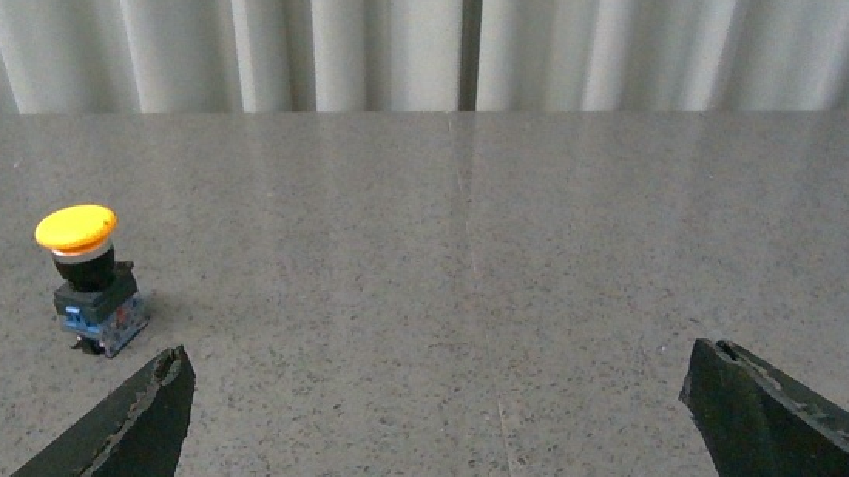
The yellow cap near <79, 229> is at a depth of three hundred fourteen millimetres.
